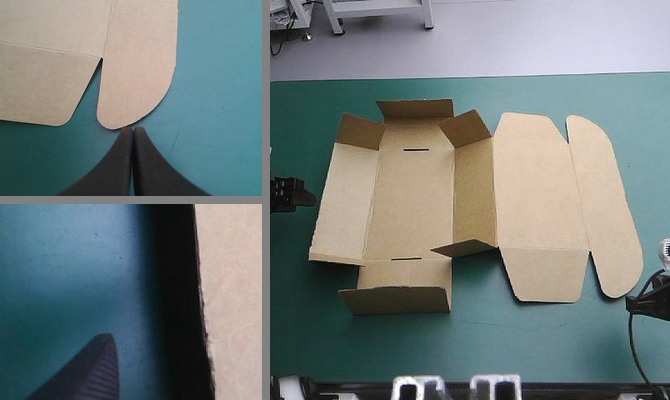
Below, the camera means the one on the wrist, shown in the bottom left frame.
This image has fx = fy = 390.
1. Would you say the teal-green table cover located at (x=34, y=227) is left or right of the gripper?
left
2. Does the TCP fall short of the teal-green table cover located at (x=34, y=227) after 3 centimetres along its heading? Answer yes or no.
yes
